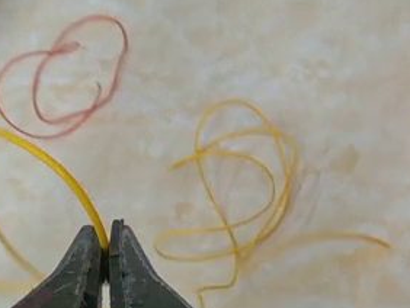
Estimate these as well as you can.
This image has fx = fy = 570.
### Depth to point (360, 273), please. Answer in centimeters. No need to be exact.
35 cm

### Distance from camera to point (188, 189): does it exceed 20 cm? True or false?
true

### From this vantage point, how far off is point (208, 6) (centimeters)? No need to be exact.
47 cm

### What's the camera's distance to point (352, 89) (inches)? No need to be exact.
16 in

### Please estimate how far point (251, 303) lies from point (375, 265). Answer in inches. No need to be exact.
3 in

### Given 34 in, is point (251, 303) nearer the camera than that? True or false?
true

